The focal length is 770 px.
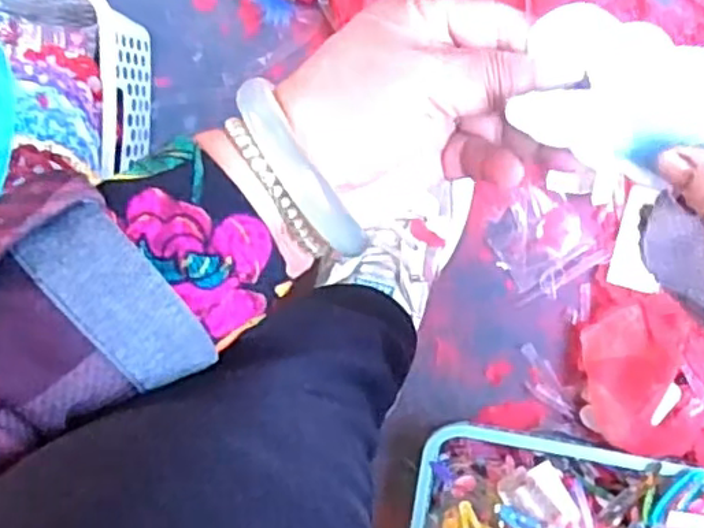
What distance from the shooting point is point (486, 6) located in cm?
27.9

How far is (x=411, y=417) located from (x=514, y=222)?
0.17m

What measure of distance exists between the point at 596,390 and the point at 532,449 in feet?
0.20

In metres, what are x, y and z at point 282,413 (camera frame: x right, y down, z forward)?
(-0.023, 0.051, 0.266)

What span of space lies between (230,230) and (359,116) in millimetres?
57

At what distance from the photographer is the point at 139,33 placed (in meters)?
0.56

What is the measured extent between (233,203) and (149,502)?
97 mm

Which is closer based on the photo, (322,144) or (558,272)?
(322,144)

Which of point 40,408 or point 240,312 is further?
point 240,312

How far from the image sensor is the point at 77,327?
24.6cm

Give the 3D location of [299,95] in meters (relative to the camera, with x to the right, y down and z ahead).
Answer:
(-0.018, -0.058, 0.266)

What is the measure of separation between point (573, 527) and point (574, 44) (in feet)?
1.16

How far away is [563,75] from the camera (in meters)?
0.27

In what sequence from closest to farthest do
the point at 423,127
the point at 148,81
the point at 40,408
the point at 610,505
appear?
the point at 40,408
the point at 423,127
the point at 610,505
the point at 148,81

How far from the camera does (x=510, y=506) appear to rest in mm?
523

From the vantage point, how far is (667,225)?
0.27 m

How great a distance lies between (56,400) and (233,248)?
0.07m

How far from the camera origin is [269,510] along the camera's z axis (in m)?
0.21

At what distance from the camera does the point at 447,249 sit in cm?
52.4

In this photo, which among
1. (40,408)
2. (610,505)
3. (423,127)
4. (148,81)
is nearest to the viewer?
(40,408)

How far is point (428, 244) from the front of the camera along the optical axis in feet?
1.66

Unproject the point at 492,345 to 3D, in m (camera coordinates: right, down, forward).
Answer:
(0.105, 0.061, 0.572)

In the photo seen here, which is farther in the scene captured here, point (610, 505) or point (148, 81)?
point (148, 81)
